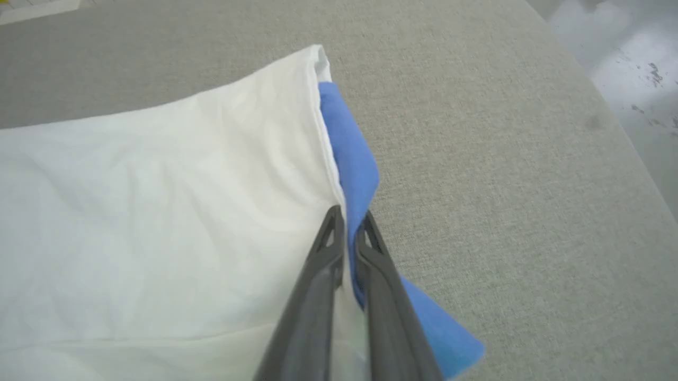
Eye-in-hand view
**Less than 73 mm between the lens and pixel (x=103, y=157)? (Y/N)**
N

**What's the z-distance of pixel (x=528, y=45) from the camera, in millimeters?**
231

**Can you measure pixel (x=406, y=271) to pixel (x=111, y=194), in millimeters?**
176

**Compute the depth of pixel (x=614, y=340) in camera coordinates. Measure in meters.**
0.131

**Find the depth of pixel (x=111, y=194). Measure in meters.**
0.150

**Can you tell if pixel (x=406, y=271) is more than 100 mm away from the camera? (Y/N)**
Y

